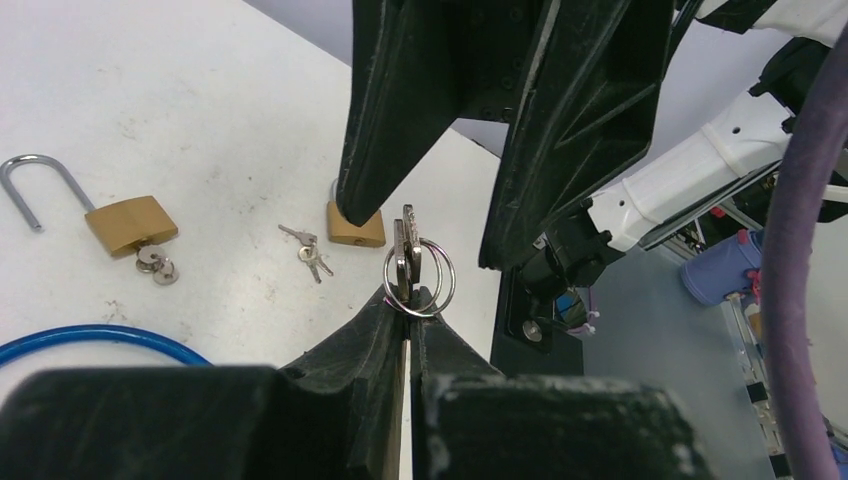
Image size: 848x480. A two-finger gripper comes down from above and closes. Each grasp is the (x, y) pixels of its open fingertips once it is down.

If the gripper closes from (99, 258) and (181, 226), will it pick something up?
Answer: Yes

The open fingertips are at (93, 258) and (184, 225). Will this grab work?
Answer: Yes

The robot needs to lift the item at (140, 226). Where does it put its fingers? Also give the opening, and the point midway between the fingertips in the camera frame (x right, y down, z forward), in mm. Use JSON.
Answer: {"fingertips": [[92, 257], [184, 225]], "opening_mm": 79, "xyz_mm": [-252, -4, 386]}

